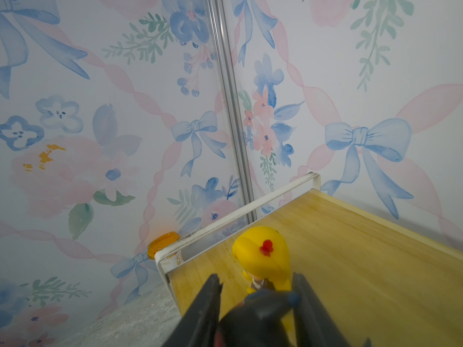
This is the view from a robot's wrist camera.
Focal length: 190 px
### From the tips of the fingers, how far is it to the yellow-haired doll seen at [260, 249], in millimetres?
22 millimetres

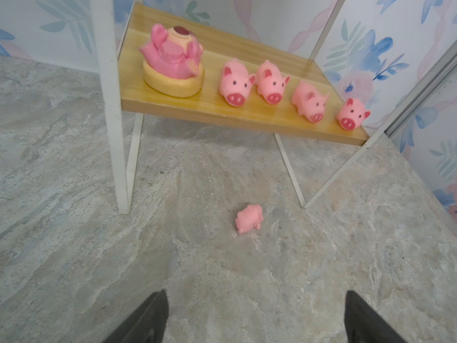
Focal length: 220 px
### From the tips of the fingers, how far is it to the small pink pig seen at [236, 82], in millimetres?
172 millimetres

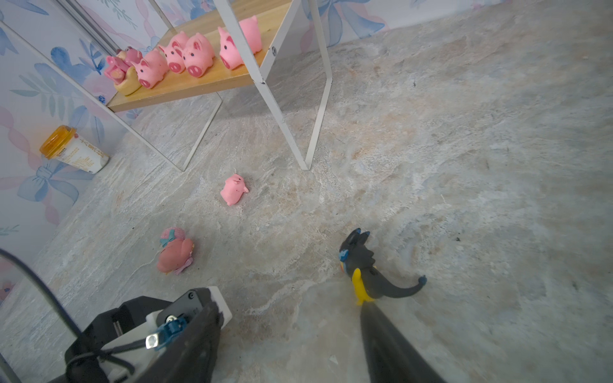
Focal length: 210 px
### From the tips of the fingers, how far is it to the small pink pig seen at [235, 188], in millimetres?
268 millimetres

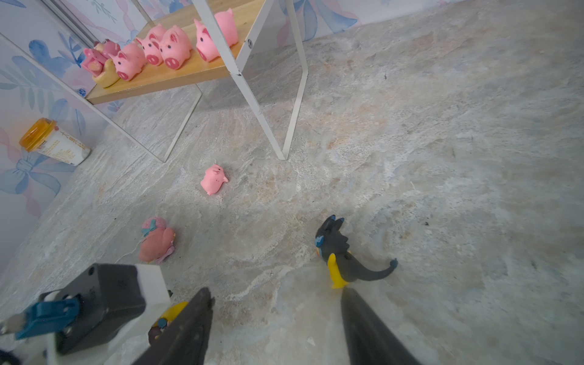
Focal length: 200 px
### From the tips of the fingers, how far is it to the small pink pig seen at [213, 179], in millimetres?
267 millimetres

